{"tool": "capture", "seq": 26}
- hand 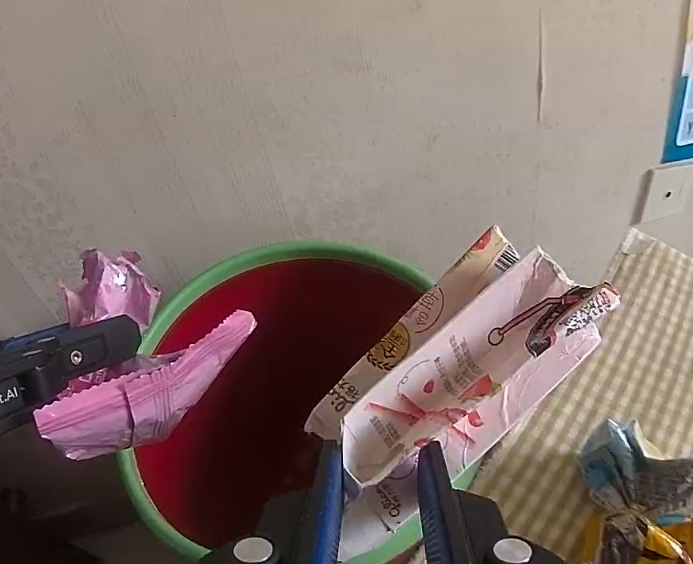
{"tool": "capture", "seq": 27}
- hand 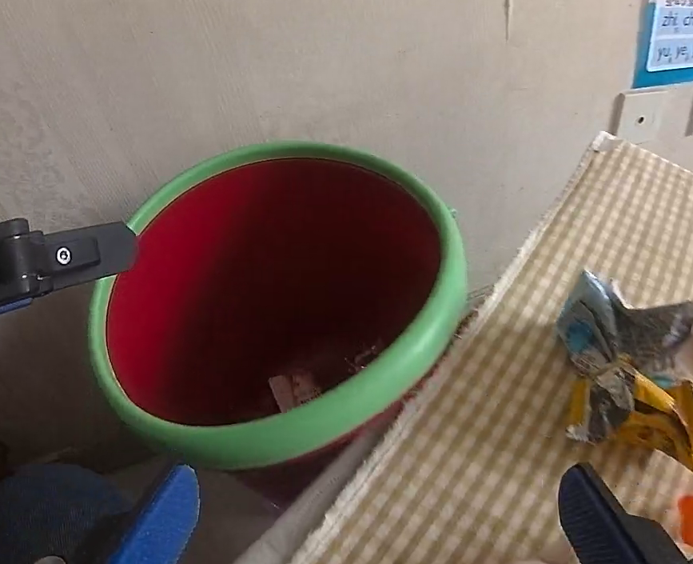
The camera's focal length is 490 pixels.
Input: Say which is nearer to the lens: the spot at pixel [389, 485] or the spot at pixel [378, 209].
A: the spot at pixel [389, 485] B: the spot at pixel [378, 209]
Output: A
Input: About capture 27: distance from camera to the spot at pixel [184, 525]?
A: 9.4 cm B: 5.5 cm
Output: A
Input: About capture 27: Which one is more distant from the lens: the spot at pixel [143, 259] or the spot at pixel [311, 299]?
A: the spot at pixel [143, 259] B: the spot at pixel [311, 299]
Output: B
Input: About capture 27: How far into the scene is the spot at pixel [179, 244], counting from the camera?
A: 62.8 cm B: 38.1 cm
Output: B
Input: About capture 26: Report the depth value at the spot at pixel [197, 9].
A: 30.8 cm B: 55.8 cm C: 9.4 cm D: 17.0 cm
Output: A
